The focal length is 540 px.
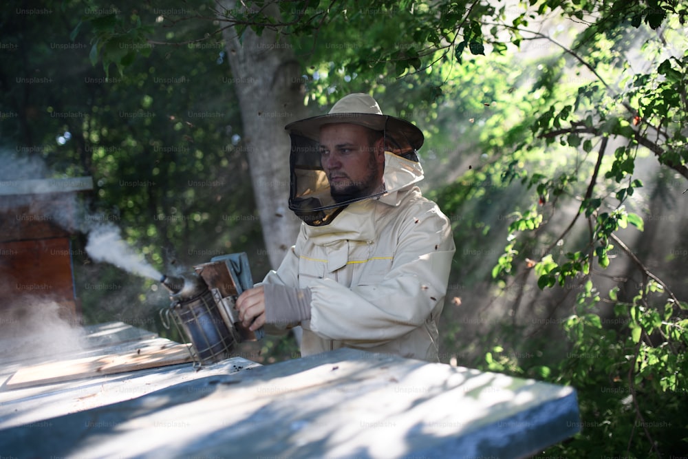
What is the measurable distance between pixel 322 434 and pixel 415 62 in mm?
2588

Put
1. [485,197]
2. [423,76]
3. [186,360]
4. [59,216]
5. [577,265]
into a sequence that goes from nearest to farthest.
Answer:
1. [186,360]
2. [577,265]
3. [59,216]
4. [423,76]
5. [485,197]

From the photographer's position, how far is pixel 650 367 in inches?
133

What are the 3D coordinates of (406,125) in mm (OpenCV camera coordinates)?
(356, -595, 3088)

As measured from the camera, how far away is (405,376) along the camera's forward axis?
4.99 feet

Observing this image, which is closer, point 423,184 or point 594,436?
point 594,436

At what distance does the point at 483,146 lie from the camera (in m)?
5.62

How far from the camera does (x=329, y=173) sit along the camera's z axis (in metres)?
3.17

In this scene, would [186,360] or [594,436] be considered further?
[594,436]

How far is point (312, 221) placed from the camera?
282 cm

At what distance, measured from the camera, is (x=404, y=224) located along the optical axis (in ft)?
9.09

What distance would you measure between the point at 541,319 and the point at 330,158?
452 cm

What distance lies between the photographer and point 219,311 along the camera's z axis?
8.04ft

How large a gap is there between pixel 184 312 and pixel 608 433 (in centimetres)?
337

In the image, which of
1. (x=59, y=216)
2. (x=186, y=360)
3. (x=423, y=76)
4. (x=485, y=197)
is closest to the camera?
(x=186, y=360)

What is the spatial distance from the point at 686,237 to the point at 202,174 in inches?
270

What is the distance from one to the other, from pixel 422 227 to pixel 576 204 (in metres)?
5.70

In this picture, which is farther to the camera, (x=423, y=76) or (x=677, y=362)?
(x=423, y=76)

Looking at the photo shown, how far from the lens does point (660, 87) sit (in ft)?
9.25

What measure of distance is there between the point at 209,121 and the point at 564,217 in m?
5.32

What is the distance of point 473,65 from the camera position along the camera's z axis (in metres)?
5.27

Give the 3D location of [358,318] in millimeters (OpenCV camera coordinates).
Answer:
(60, 375, 2279)

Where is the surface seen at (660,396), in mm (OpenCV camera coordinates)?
(2424, 1282, 4137)
